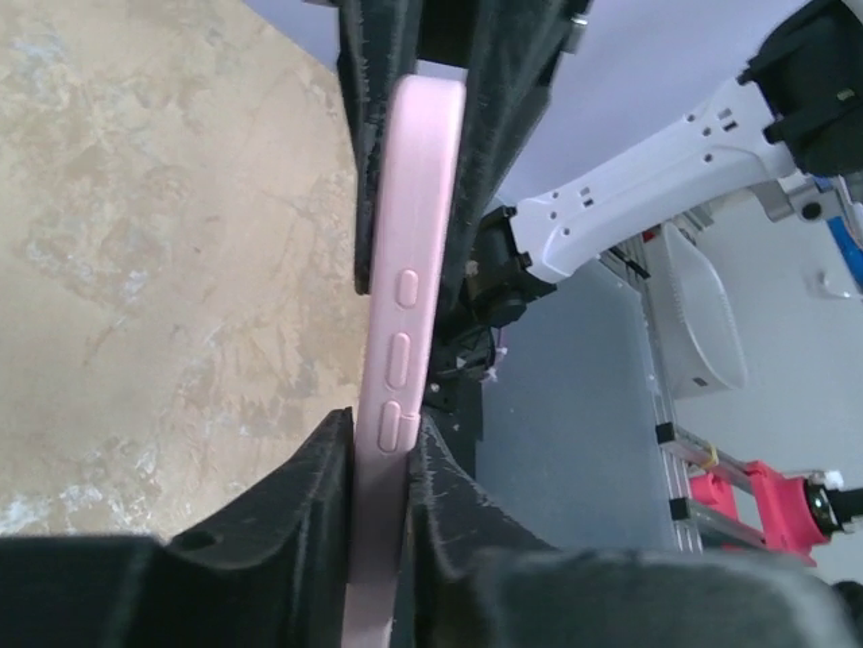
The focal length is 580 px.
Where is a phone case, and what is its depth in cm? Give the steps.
Pixel: (410, 203)
Edge pixels: (366, 359), (426, 367)
Size in the image = sqrt((426 - 366)**2 + (367 - 359)**2) = 61 px
Physical size ~ 1.1 cm
Distance = focal length * physical size / size in the image = 580 * 1.1 / 61 = 10.5 cm
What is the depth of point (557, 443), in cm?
67.7
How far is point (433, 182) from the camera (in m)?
0.097
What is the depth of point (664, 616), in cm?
3.1
